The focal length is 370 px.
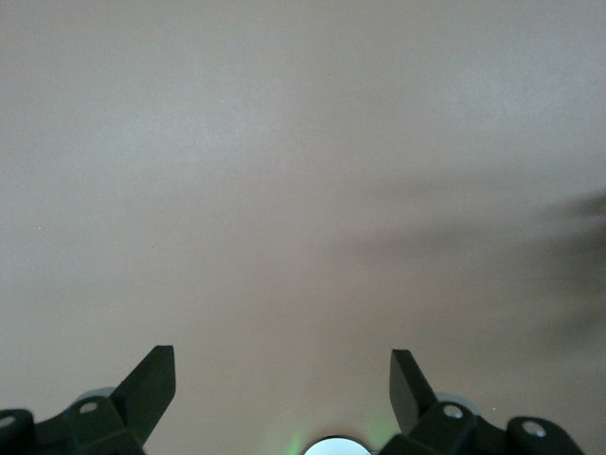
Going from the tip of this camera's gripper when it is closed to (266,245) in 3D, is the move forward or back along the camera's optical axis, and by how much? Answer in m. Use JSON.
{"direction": "forward", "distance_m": 0.462}

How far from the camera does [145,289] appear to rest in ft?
2.121

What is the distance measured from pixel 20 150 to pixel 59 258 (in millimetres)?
189

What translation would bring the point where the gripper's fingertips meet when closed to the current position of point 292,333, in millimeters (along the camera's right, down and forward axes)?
(-15, 120, 494)

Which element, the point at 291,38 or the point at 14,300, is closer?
the point at 291,38

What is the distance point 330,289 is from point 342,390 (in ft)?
0.653

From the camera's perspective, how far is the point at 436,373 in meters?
0.669

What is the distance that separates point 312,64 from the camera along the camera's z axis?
0.566 metres

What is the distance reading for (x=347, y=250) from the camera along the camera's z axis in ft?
2.053

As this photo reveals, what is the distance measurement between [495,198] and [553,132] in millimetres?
134

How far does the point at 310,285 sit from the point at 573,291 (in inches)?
18.04

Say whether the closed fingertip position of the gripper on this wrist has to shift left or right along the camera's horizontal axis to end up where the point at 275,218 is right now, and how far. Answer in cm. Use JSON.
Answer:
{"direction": "left", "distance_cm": 4.1}

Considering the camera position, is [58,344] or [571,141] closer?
[571,141]

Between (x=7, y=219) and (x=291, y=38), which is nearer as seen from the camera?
(x=291, y=38)

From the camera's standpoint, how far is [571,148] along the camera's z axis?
0.584 m

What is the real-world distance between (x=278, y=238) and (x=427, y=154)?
10.99 inches

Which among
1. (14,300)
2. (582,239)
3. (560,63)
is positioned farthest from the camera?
(14,300)

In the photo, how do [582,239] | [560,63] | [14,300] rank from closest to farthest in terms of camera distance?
1. [560,63]
2. [582,239]
3. [14,300]

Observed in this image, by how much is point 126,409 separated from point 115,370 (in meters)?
0.673

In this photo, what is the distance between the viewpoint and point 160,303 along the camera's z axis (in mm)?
651

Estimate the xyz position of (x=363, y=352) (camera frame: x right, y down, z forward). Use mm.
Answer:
(103, 218, 663)

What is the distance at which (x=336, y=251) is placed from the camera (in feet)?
2.055

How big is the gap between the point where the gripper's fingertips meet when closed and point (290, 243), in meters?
0.463

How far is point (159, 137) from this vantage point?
23.34 inches

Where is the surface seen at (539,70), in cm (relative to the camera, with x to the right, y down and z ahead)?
(36.0, -24.8, 56.1)

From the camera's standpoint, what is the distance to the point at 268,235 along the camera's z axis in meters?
0.623

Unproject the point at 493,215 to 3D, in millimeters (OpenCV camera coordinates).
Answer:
(313, -27, 609)
